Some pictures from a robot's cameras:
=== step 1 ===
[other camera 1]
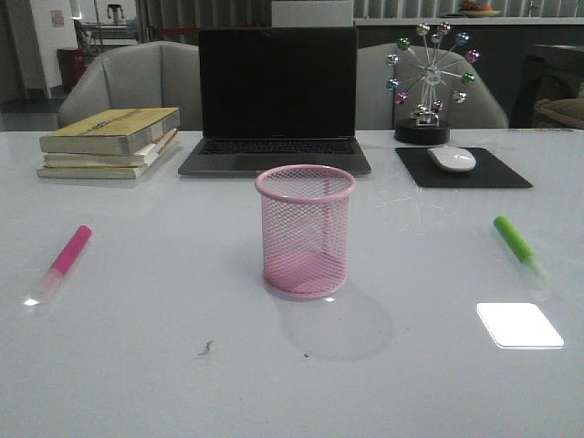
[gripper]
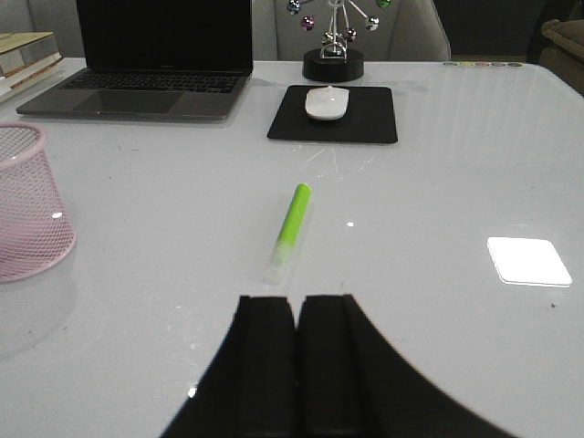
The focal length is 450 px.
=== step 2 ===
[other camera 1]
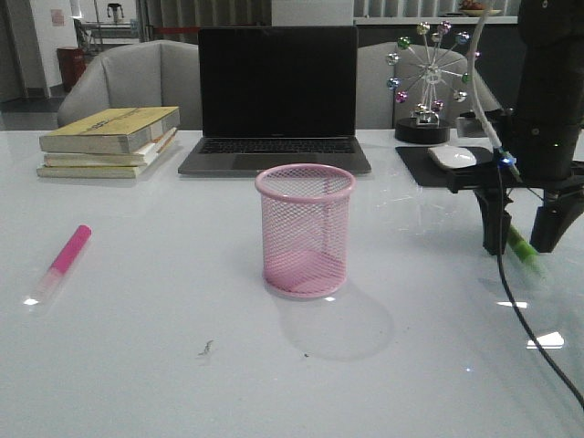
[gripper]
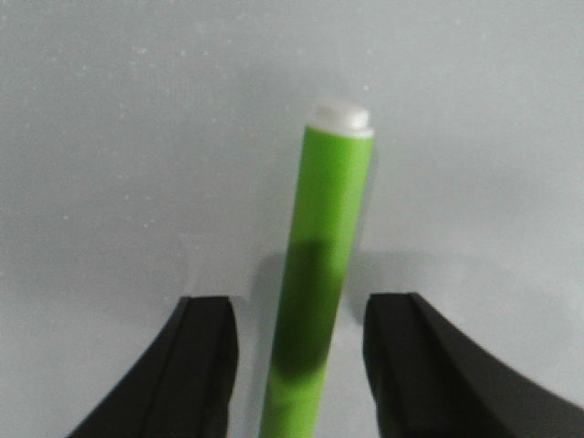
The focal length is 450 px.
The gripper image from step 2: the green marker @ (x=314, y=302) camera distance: 10.7 cm
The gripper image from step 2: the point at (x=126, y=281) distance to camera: 11.9 cm
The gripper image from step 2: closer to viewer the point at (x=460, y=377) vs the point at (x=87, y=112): The point at (x=460, y=377)
